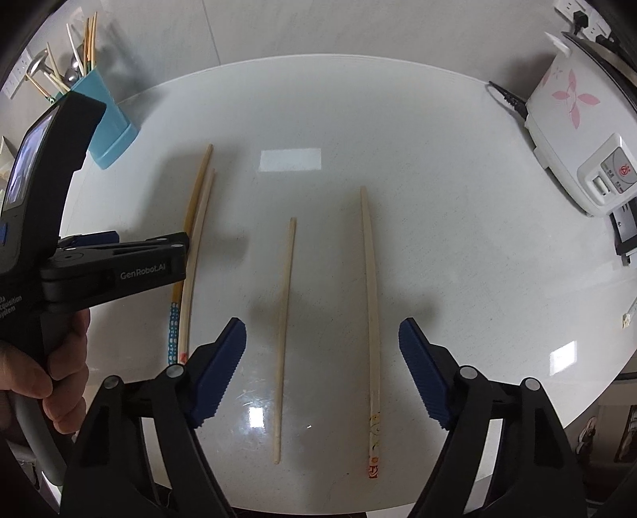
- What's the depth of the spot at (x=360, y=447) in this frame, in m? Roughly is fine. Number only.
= 0.14
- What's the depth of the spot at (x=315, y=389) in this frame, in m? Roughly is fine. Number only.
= 0.16
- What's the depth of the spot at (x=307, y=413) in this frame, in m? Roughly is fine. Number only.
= 0.15
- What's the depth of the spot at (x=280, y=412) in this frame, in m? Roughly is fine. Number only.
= 0.15
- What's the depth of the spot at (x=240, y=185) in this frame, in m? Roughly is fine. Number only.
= 0.20
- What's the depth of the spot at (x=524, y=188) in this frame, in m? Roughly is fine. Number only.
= 0.21
